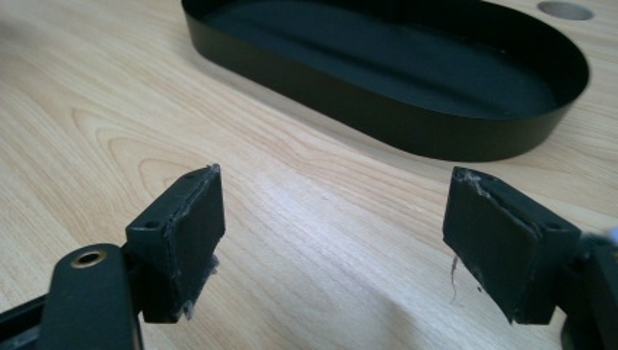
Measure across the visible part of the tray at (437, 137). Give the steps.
Actual span ≈ 19.7 cm
Edges: (254, 80), (588, 80)
Apparent span = 588 - 254 = 334 px
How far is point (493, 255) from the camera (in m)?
0.078
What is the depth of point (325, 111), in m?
0.194
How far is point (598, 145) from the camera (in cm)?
18.0
